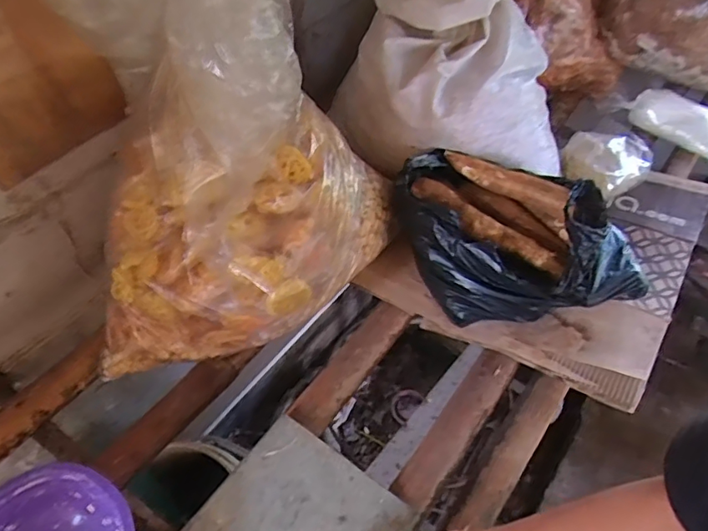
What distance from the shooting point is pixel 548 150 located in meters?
0.846

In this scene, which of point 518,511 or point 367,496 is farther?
point 518,511

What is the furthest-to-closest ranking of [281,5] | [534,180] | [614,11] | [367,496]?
[614,11] → [534,180] → [367,496] → [281,5]

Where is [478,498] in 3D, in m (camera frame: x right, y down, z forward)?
(0.140, 0.261, 0.592)

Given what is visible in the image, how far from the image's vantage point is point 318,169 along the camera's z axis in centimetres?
64.3

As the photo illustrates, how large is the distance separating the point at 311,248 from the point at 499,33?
0.474 m

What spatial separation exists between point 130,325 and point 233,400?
0.497 meters

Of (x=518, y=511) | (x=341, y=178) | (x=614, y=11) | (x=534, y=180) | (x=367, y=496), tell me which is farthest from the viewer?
(x=518, y=511)

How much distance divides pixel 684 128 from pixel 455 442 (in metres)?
0.753

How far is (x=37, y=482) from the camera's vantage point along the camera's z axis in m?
0.583

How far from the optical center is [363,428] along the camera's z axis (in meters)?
1.632

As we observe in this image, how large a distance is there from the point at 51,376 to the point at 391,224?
531 millimetres

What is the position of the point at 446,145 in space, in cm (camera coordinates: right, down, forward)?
(13.7, -17.8, 78.4)

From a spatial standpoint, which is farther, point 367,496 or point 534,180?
point 534,180

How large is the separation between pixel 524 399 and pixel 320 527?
297 mm

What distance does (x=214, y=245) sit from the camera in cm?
59.1

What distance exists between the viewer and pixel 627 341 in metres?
0.699

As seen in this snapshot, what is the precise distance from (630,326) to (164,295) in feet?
1.994

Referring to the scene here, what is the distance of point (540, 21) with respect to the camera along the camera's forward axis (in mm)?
1017

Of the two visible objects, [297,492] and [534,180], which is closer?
[297,492]

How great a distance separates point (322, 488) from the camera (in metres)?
0.601

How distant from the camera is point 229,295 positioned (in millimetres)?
588

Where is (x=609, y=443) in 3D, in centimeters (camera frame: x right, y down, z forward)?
(75.5, 52.7, 155.8)
